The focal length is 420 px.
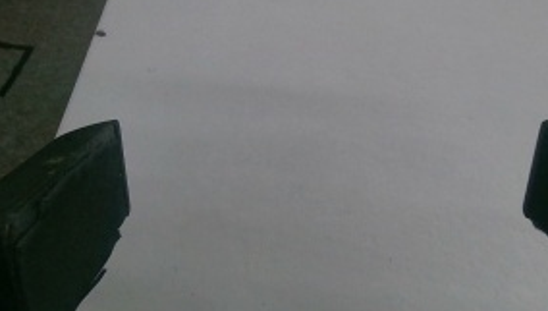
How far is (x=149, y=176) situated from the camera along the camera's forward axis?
222 mm

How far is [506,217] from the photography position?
0.707 feet

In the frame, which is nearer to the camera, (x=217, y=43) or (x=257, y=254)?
(x=257, y=254)

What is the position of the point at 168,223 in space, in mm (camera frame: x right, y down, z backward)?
(-52, 33, -210)

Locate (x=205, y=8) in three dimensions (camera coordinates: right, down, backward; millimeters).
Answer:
(-47, -100, -280)

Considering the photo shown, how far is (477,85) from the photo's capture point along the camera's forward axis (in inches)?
10.02

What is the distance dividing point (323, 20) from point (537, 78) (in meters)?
0.142

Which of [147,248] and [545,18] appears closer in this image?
[147,248]

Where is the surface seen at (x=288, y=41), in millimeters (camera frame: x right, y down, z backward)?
(9, -74, -267)

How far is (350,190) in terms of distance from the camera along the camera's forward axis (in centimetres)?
22.1

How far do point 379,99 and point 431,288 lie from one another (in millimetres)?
108

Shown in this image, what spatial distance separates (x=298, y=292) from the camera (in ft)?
0.645

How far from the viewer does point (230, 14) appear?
0.278 metres

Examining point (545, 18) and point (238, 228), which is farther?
point (545, 18)

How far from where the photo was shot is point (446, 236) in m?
0.210

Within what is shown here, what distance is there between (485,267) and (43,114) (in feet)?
3.305

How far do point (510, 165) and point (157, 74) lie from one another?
211mm

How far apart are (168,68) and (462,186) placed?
18.2 cm

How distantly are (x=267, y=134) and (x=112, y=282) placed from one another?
0.107m

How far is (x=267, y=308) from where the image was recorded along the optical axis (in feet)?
0.634

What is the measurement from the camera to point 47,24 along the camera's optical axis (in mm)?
1116
